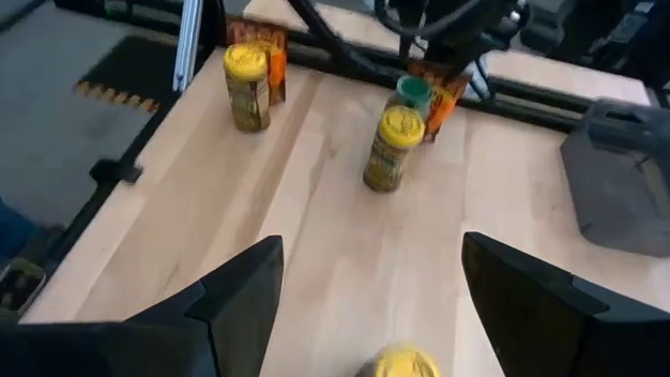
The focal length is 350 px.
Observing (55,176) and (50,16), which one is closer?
(55,176)

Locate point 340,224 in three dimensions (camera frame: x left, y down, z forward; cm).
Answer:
(-0.7, 4.3, 41.7)

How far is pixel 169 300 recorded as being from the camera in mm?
65

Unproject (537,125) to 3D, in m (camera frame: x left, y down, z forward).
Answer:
(-0.323, -0.100, 0.546)

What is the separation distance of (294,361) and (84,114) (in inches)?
65.92

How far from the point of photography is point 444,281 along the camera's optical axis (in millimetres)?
390

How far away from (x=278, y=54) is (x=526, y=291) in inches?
17.05

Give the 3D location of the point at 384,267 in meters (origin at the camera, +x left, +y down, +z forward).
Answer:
(-0.057, 0.089, 0.392)

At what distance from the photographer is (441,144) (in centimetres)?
50.4

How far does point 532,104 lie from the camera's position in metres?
0.554

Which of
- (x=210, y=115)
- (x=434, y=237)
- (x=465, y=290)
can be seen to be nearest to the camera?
(x=465, y=290)

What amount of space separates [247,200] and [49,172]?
4.498ft

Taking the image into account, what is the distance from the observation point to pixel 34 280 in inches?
12.94

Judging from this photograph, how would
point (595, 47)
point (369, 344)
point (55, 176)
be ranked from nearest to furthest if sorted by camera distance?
1. point (369, 344)
2. point (55, 176)
3. point (595, 47)

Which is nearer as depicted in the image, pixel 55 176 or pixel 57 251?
pixel 57 251

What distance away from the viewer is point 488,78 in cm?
55.9

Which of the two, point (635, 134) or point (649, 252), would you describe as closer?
point (649, 252)

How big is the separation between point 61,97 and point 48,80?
14.3 cm

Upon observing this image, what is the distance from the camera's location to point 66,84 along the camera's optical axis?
1609 mm

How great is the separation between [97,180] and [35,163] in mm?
1309

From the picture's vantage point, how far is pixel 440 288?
385 mm

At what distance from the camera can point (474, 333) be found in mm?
361

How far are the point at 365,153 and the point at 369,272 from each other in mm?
170
